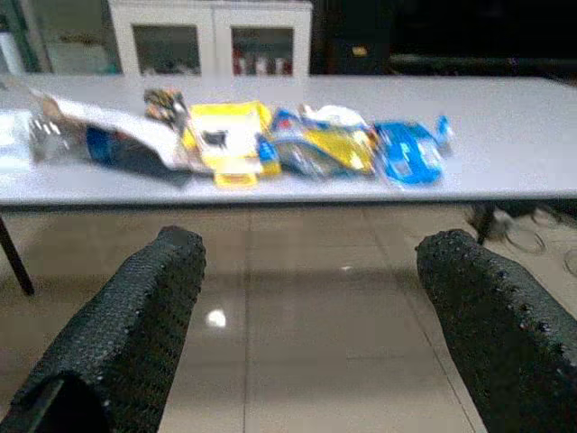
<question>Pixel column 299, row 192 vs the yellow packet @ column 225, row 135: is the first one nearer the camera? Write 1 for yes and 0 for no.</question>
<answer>1</answer>
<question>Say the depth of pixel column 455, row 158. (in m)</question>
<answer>0.459 m</answer>
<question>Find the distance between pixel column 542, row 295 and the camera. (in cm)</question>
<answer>6.8 cm</answer>
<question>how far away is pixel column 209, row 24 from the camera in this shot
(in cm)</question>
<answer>126.3 cm</answer>
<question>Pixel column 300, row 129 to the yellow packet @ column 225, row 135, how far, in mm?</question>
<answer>118 mm</answer>
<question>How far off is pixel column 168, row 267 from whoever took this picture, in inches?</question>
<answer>3.0 in</answer>
